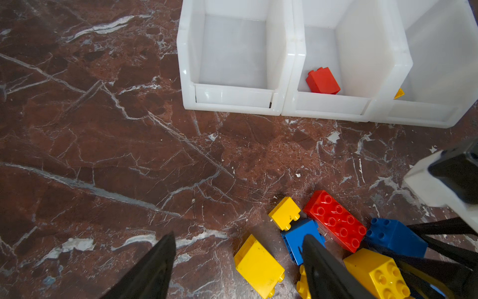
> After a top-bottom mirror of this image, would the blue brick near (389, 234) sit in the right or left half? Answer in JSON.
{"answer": "right"}
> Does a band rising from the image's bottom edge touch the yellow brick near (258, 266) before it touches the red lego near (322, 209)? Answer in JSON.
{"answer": "yes"}
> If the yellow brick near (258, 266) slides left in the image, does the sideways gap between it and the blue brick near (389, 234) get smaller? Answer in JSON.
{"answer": "no"}
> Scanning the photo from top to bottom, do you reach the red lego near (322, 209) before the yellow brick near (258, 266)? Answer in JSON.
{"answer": "yes"}
